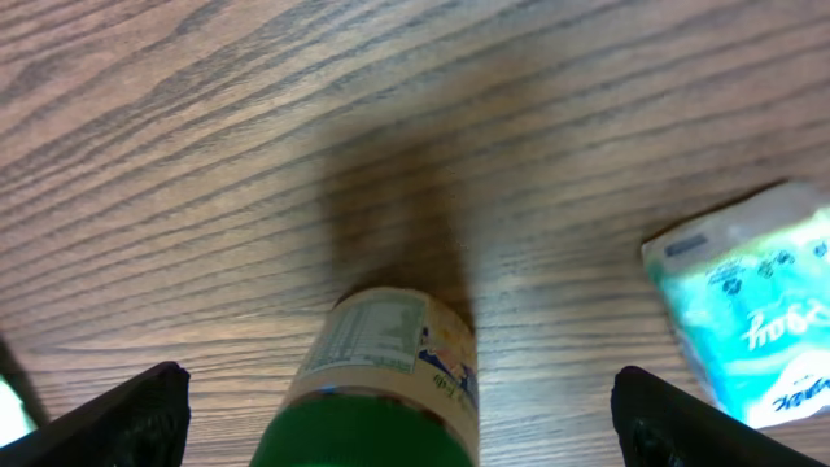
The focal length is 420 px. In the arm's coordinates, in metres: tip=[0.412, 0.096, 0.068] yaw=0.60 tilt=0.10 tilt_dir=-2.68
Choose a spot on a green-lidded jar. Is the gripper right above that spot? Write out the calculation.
Green-lidded jar: at (379, 410)
Where the gripper would land: (432, 245)
Gap right in the image ≈ -0.009 m
Gap up in the image ≈ -0.017 m
Image right, in the arm's axes = (cos(yaw), sin(yaw)) = (cos(0.60), sin(0.60)) = (0.825, 0.565)
Image up, in the arm's axes = (-sin(yaw), cos(yaw)) = (-0.565, 0.825)
Move = gap right * image right + gap up * image up = -0.009 * (0.825, 0.565) + (-0.017) * (-0.565, 0.825) = (0.002, -0.019) m
Target = tip + move = (0.412, 0.096) + (0.002, -0.019) = (0.414, 0.077) m
Distance to move = sqrt(0.002^2 + (-0.019)^2) = 0.019 m
Lined up (within 0.02 m)? 0.019 < 0.02, so yes
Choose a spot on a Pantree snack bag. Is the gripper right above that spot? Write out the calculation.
Pantree snack bag: at (739, 265)
Where the gripper would land: (432, 245)
Gap right in the image ≈ 0.094 m
Gap up in the image ≈ 0.011 m (as if seen from straight overhead; perspective puts the point's pixel below the landing spot)
Image right, in the arm's axes = (cos(yaw), sin(yaw)) = (cos(0.60), sin(0.60)) = (0.825, 0.565)
Image up, in the arm's axes = (-sin(yaw), cos(yaw)) = (-0.565, 0.825)
Move = gap right * image right + gap up * image up = 0.094 * (0.825, 0.565) + 0.011 * (-0.565, 0.825) = (0.071, 0.062) m
Target = tip + move = (0.412, 0.096) + (0.071, 0.062) = (0.483, 0.158) m
Distance to move = sqrt(0.071^2 + 0.062^2) = 0.094 m
Lined up (within 0.02 m)? 0.094 >= 0.02, so no
